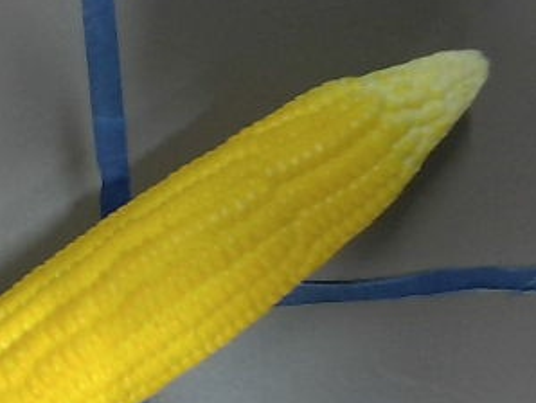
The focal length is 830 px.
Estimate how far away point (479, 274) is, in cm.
27.0
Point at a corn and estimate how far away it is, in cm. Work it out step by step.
Location: (196, 258)
Opposite edges: (150, 190), (248, 326)
Apparent span = √((248 − 150)² + (326 − 190)²) = 168 px
True span ≈ 4.6 cm
Depth = focal length × true span ÷ apparent span = 830 × 4.6 ÷ 168 = 22.7 cm
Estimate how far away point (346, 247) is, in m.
0.268
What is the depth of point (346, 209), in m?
0.224
